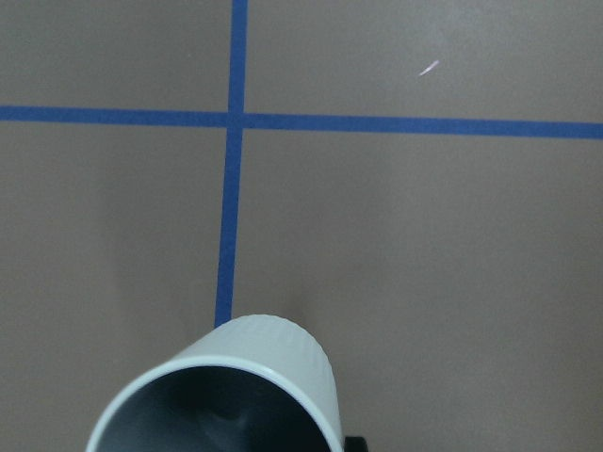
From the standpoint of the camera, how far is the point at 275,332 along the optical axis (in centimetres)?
17.0

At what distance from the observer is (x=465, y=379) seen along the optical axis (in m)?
0.254

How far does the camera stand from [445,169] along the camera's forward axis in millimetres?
263

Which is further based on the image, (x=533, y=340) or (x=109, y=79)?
(x=109, y=79)

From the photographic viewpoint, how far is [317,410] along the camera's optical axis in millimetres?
125

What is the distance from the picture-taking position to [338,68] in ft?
0.885

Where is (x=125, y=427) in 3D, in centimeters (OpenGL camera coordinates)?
(-5.9, -6.8, -14.5)

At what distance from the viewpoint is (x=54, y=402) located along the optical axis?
263 millimetres

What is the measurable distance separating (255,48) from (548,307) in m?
0.236

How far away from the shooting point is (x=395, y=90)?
26.7 centimetres

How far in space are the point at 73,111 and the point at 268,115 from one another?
0.404 ft

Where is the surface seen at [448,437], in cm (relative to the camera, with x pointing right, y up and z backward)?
(8.5, -12.4, -25.3)

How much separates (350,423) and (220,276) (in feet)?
0.380

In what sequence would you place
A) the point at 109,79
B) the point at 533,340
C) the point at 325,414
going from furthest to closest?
the point at 109,79
the point at 533,340
the point at 325,414

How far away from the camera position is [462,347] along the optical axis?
0.839 ft

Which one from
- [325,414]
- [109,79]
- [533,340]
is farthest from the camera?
[109,79]

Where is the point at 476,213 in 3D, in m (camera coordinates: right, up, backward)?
(0.104, 0.007, -0.260)

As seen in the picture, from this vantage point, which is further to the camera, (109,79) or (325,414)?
(109,79)

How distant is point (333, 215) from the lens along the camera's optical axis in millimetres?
264

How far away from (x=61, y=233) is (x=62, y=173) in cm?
3.7

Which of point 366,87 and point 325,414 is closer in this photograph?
point 325,414

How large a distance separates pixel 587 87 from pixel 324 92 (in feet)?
0.521
